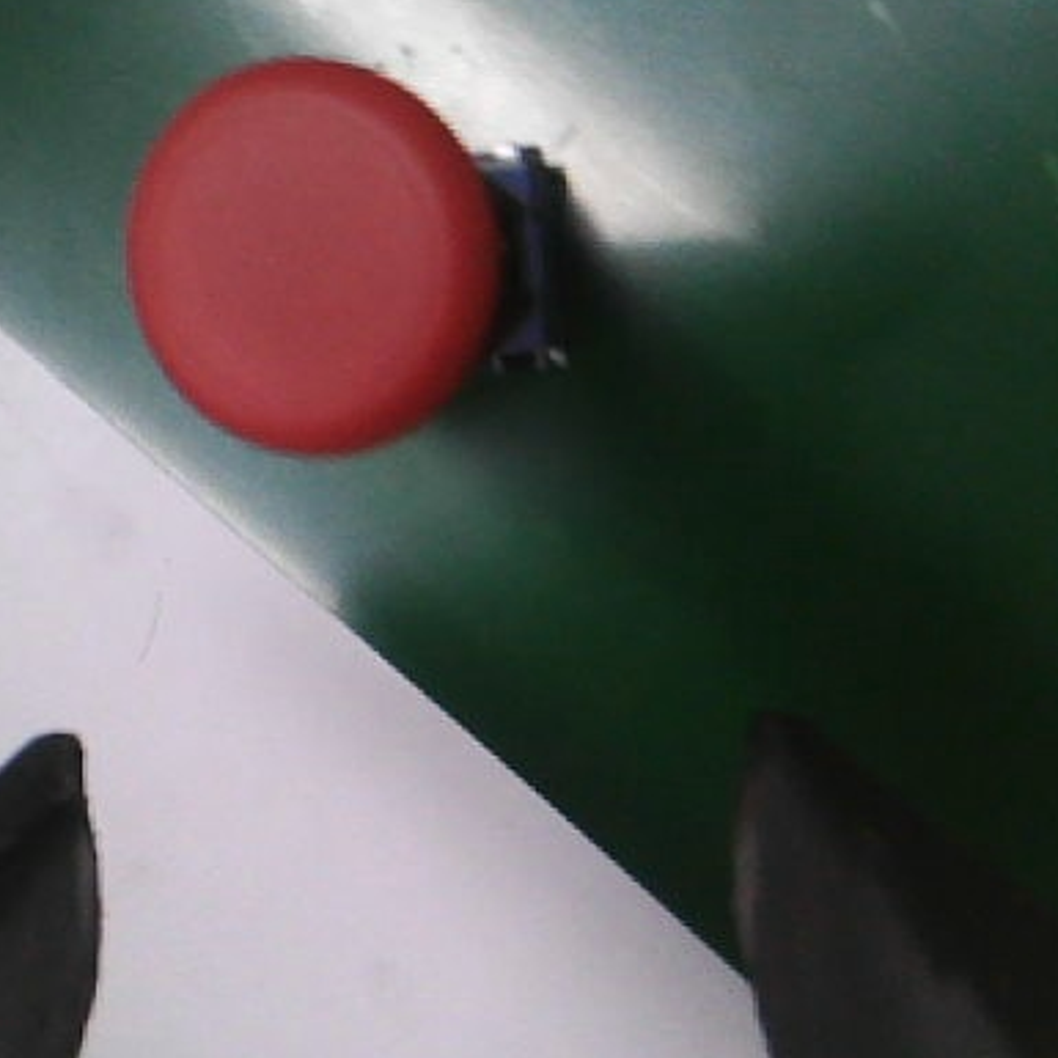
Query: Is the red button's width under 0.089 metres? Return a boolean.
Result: true
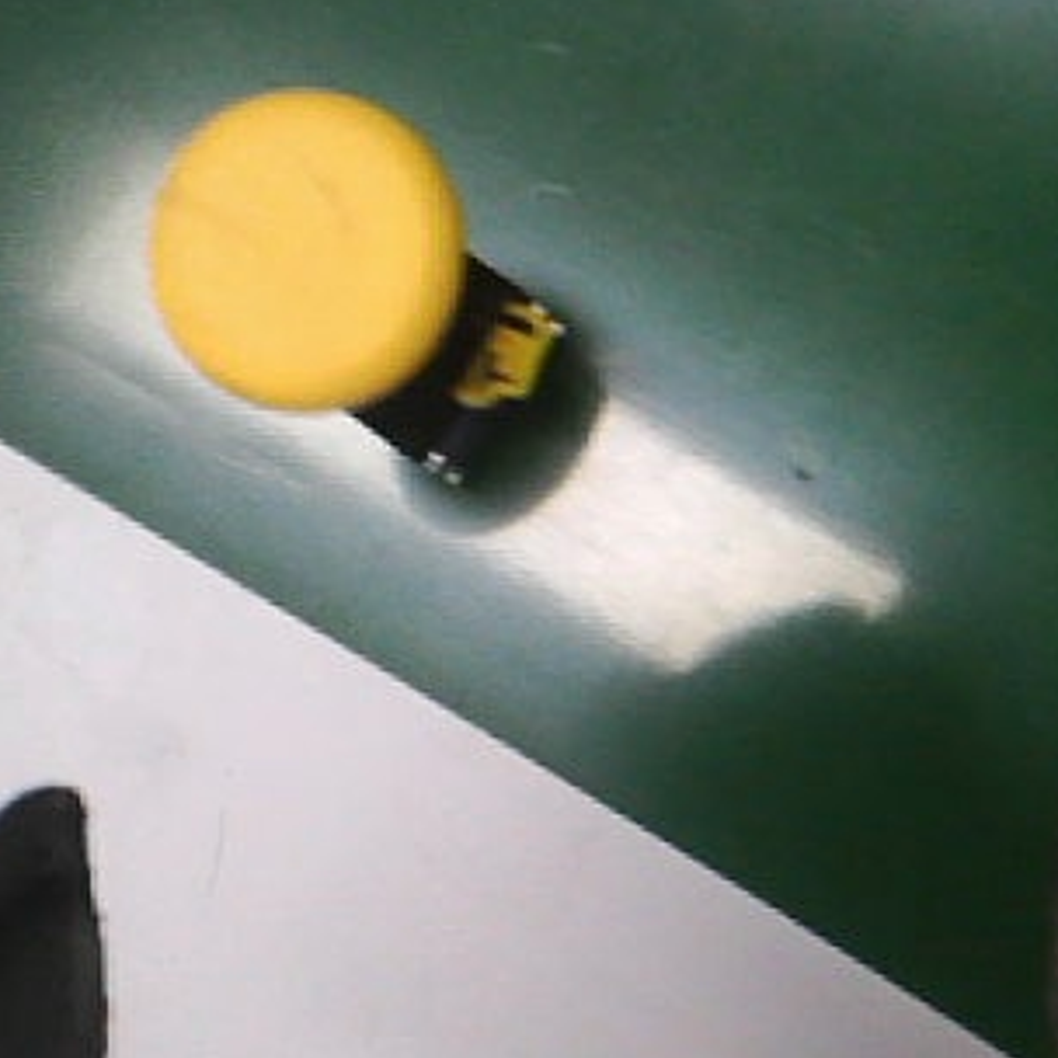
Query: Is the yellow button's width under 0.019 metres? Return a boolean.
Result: false
